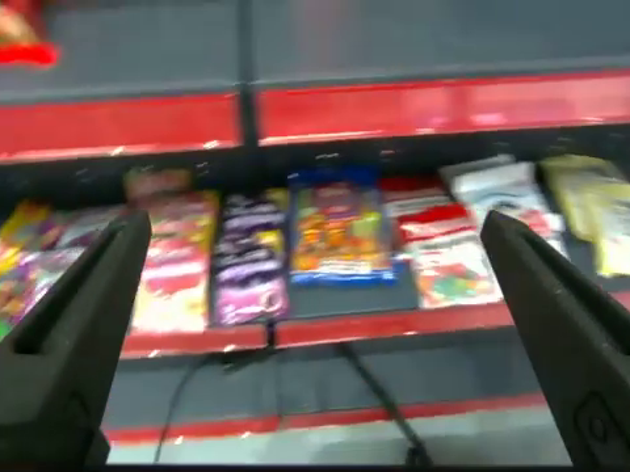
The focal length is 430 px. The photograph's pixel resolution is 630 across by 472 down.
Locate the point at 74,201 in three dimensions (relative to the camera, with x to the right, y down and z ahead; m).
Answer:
(-0.477, -0.068, 0.818)

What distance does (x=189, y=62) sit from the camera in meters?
0.34

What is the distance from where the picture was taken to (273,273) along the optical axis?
0.67m

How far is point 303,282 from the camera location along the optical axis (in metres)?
0.67

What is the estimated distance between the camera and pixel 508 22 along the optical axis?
0.39 meters

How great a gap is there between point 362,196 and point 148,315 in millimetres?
402

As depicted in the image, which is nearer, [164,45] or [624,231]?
[164,45]

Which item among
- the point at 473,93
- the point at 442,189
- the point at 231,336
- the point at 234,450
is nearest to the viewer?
the point at 473,93

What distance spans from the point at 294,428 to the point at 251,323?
46.4 cm

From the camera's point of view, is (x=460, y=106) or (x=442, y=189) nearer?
(x=460, y=106)

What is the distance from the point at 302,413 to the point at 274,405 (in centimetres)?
6.5

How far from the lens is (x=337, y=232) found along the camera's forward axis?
2.312 ft

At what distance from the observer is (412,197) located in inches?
30.22

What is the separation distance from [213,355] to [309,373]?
230 mm

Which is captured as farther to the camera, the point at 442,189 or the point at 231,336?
the point at 442,189

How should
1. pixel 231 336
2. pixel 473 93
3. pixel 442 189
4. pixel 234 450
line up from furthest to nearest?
pixel 234 450 > pixel 442 189 > pixel 231 336 > pixel 473 93

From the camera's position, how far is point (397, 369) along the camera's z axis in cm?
101.6

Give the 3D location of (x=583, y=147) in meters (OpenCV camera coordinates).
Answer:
(0.513, -0.169, 0.855)

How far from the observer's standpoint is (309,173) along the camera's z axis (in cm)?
77.7

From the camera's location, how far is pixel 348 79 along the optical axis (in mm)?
326

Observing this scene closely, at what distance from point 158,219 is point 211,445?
570 mm

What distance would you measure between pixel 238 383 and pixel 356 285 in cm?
46.6

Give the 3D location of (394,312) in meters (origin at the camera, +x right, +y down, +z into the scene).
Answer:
(0.122, 0.120, 0.669)
